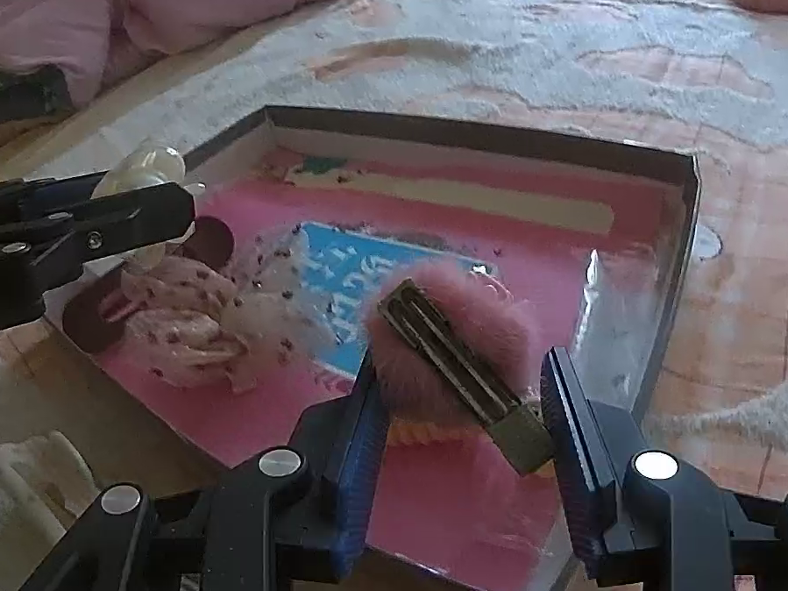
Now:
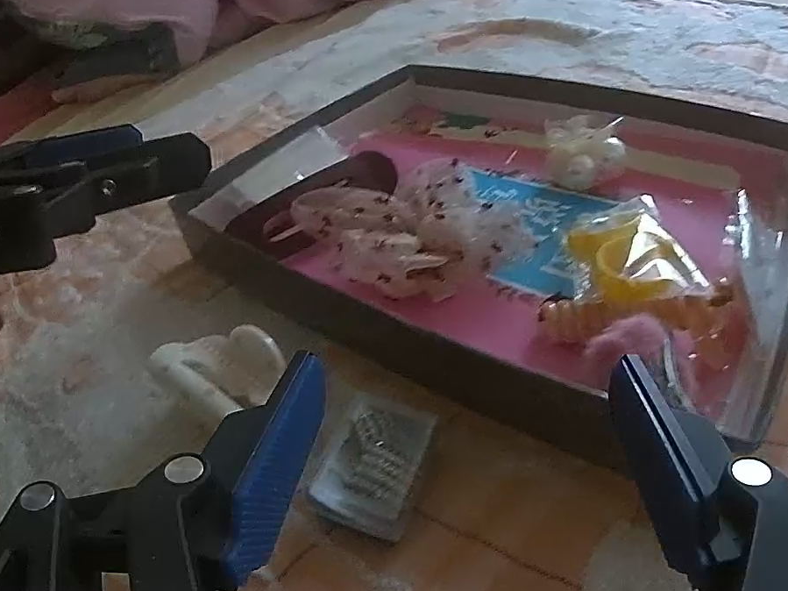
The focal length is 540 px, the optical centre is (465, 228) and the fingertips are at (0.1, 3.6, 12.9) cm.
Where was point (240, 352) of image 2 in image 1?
[57, 456]
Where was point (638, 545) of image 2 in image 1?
out of view
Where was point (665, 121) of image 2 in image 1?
[533, 156]
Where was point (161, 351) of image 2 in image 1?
out of view
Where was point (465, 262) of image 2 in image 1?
[256, 356]
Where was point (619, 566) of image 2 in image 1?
out of view
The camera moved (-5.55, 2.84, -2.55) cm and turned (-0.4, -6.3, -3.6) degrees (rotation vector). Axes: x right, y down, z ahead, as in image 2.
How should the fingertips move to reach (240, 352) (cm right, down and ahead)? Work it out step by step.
Match in image 1: (57, 456)
Lens distortion: too large to triangulate
Estimated depth ≈ 18.4 cm
Right of the camera ≈ -8.4 cm
Down from the camera ≈ 4.6 cm
From the fingertips = (right, down, depth) − fingertips = (-8.4, 4.6, 18.4) − (0.1, 3.6, 12.9) = (-8.5, 1.0, 5.5) cm
Would closing now pinch that exact spot? no
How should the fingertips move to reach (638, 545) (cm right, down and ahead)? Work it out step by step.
Match in image 1: out of view, so can't triangulate
Estimated depth ≈ 13.5 cm
Right of the camera ≈ 5.2 cm
Down from the camera ≈ 9.5 cm
From the fingertips = (right, down, depth) − fingertips = (5.2, 9.5, 13.5) − (0.1, 3.6, 12.9) = (5.1, 5.9, 0.6) cm
Would closing now pinch that exact spot? no
